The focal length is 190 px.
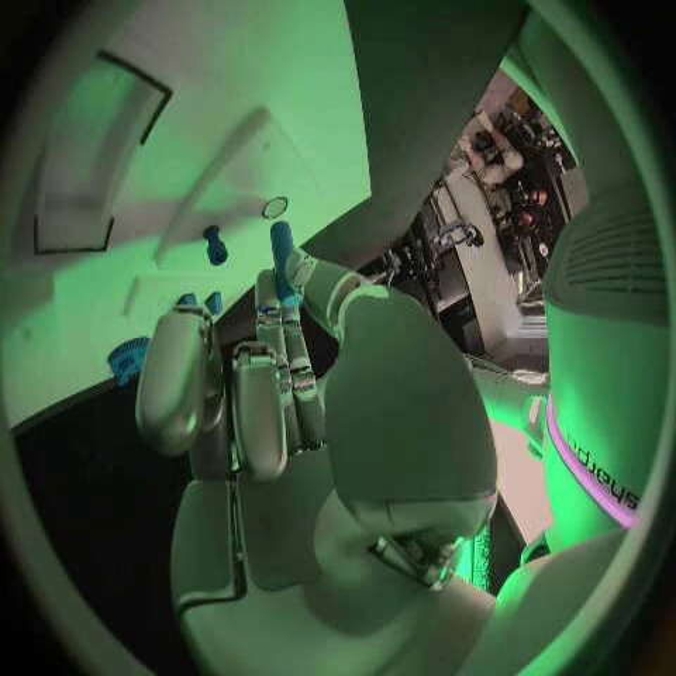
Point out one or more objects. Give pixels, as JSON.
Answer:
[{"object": "blue peg", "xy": [282, 262]}]

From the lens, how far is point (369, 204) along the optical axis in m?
0.234

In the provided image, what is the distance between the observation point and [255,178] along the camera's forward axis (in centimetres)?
9.5

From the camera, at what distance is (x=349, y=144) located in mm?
115

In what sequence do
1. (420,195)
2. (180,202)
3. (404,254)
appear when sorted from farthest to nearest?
(404,254) → (420,195) → (180,202)

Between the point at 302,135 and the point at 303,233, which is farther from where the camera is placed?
the point at 303,233

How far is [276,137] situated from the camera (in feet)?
0.260

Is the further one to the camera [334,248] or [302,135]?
[334,248]

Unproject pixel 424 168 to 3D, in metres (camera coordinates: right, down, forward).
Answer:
(0.123, -0.182, 0.198)

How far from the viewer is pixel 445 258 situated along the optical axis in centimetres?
127.9

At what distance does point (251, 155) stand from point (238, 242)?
0.076 meters

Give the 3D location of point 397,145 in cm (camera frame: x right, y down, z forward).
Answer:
(6.2, -14.7, 14.0)

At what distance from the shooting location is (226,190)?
0.292 feet

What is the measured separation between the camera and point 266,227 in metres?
0.150

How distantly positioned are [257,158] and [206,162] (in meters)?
0.028

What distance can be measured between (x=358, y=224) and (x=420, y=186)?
0.115 metres

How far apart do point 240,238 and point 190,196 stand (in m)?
0.063

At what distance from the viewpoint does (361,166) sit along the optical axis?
0.482 ft
